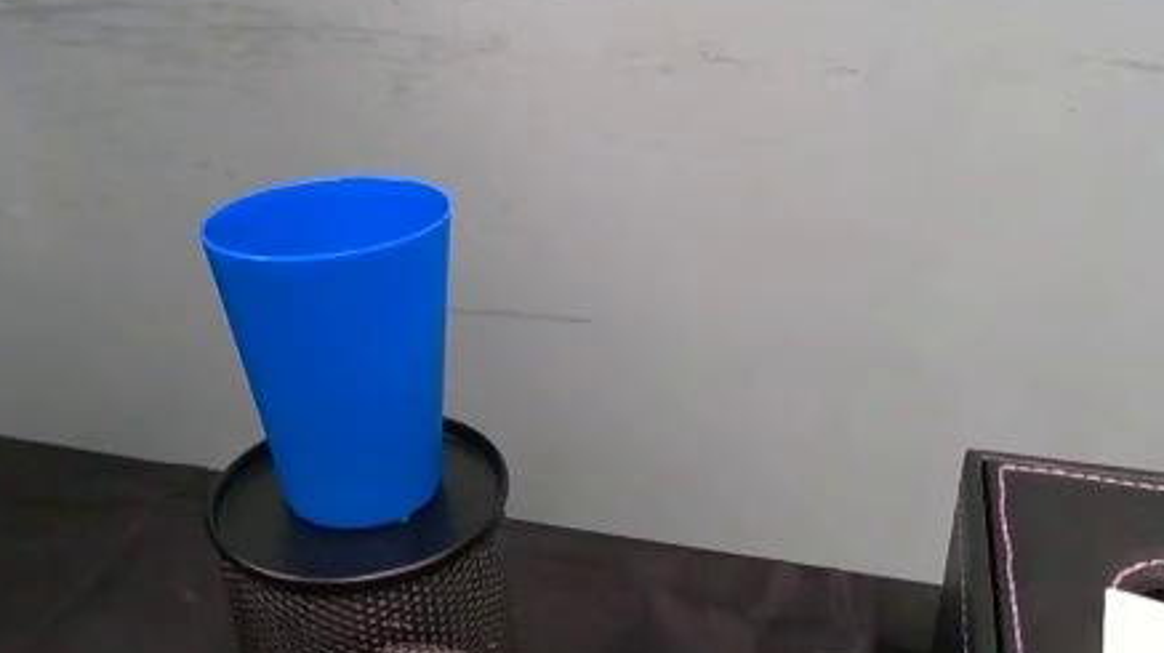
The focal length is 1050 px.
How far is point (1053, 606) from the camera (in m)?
0.240
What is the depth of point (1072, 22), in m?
0.564
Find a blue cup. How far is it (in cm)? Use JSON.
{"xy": [328, 265], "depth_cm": 23.6}
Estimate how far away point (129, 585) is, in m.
0.412
